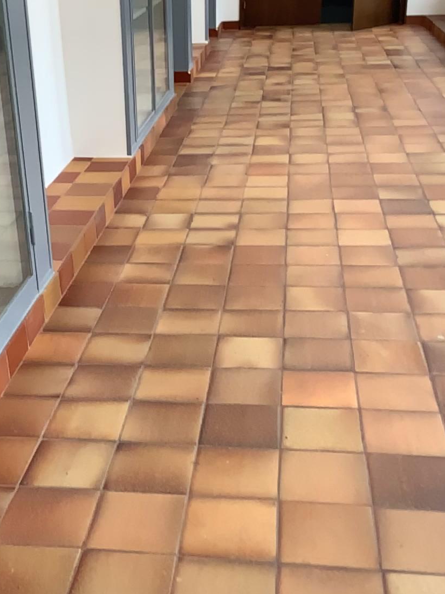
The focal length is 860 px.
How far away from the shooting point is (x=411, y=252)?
13.5 ft

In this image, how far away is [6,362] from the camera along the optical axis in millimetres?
3046

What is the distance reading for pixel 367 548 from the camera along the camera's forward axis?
2.17 metres

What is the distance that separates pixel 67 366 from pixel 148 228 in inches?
58.1

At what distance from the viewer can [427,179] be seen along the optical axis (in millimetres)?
5116

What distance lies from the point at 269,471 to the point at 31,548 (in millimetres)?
722

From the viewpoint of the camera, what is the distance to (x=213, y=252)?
411 cm

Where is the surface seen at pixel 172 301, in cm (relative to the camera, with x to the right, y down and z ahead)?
(-21, 2, 360)

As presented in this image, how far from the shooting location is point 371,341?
3.26m

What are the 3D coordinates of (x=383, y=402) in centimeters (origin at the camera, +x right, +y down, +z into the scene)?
(53, 35, 285)

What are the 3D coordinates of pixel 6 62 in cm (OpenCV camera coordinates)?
(-80, -87, 317)

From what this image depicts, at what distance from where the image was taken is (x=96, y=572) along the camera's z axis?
2073 millimetres

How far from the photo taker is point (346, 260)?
4.01m

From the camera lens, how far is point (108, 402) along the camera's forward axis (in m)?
2.84
